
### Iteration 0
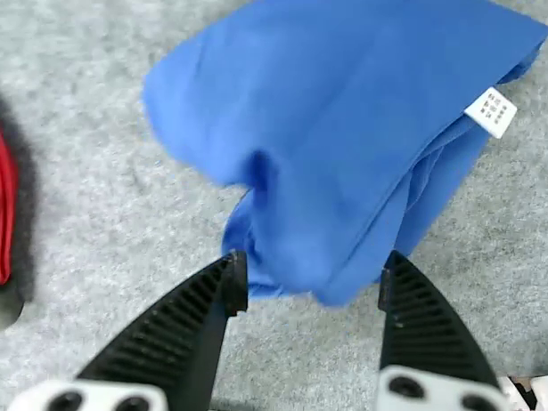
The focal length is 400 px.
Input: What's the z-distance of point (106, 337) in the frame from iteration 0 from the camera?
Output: Around 27.4 centimetres.
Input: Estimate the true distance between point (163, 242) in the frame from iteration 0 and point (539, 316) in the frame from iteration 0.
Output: Around 25.3 centimetres.

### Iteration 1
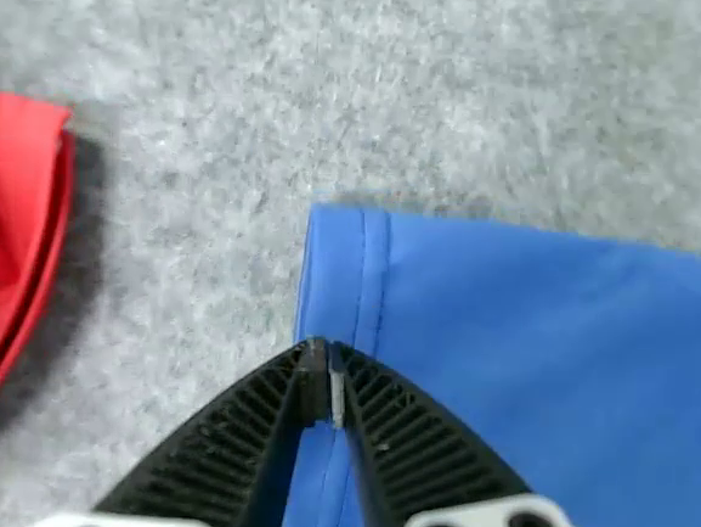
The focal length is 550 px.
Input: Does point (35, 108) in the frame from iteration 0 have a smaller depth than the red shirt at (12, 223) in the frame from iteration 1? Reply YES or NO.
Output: NO.
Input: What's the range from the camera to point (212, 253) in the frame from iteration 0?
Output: Around 25.5 centimetres.
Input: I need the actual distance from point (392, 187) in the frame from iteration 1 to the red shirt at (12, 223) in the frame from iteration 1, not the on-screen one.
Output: Around 9.1 centimetres.
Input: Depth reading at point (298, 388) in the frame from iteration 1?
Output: Around 11.4 centimetres.
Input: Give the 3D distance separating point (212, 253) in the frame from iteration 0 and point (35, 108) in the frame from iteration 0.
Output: Around 13.0 centimetres.
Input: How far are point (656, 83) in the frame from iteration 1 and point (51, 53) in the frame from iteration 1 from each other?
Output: Around 15.4 centimetres.
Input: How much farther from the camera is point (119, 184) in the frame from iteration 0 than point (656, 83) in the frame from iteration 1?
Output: 9.1 centimetres.
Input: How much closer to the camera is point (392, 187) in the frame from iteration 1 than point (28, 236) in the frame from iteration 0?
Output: 10.3 centimetres.
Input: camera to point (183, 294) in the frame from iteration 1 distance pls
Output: Around 14.3 centimetres.
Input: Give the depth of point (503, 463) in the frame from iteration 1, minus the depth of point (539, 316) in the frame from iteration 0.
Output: -19.0 centimetres.
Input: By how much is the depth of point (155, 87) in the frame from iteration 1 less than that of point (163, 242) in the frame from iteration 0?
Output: 11.3 centimetres.
